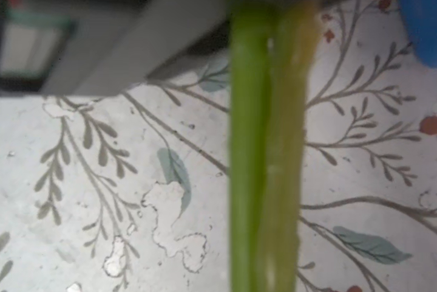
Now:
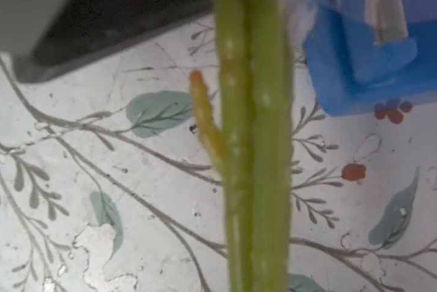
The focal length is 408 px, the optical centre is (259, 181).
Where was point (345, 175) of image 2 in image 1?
[423, 129]
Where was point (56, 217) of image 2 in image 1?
[124, 175]
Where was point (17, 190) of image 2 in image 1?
[86, 147]
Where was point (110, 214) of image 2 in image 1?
[178, 171]
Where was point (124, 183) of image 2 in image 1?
[191, 139]
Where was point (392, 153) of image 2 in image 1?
out of view
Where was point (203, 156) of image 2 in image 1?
hidden
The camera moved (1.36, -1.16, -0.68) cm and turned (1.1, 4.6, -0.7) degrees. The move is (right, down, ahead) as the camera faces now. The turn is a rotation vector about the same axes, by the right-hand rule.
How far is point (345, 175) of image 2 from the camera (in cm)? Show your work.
In image 1: (423, 129)
Lens distortion: small
With the camera's turn undone = (423, 129) rotated by (-1.1, -4.6, 0.7) degrees = (386, 140)
Parallax in x = 386 - 345 = 41 px
Pixels from centre = 386 - 259 = 127 px
Depth = (focal length * move right - pixels from centre * move ahead) / parallax = (408 * 1.36 - 127 * (-0.68)) / 41 = (554.88 - (-86.36)) / 41 = 641.24 / 41 = 15.6 cm
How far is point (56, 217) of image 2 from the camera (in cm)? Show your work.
In image 1: (124, 175)
Lens distortion: small
With the camera's turn undone = (124, 175) rotated by (-1.1, -4.6, 0.7) degrees = (87, 181)
Parallax in y = 181 - 217 = -36 px
Pixels from centre = 181 - 181 = 0 px
Depth = (focal length * move down - pixels from centre * move ahead) / parallax = (408 * (-1.16) - 0 * (-0.68)) / (-36) = (-473.28 - 0) / (-36) = -473.28 / (-36) = 13.1 cm
